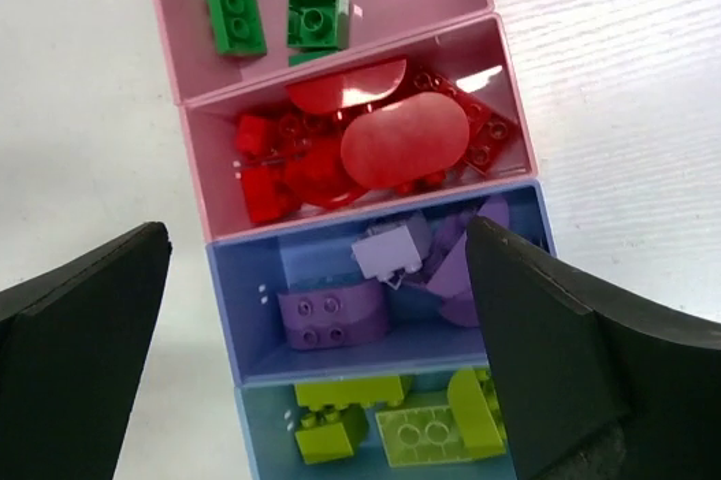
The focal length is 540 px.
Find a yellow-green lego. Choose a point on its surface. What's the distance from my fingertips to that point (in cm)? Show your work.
Where the fingertips would meet: pixel (316, 231), depth ≈ 14.9 cm
Yellow-green lego: pixel (330, 434), depth ≈ 30.3 cm
Ahead = object depth − fingertip depth = 30.3 − 14.9 = 15.4 cm
Right of the fingertips ≈ 0.2 cm
Down from the fingertips ≈ 13.5 cm
Distance = √(ahead² + right² + down²) = √(15.4² + 0.2² + 13.5²) = 20.5 cm
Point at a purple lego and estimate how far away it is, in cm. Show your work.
Location: (330, 317)
Edges: (283, 324), (386, 308)
Size in the image = √((386 − 283)² + (324 − 308)²) = 104 px
Actual size ≈ 5.9 cm
Depth = focal length × actual size ÷ size in the image = 540 × 5.9 ÷ 104 = 30.6 cm
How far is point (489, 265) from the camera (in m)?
0.126
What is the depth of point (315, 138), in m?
0.310
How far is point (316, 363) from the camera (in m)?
0.276
